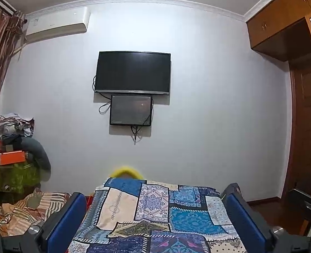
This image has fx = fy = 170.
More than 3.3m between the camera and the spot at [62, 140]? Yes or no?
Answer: No.
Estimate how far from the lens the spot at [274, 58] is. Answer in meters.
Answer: 1.85m.
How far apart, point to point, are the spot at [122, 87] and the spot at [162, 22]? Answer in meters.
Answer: 0.93m.
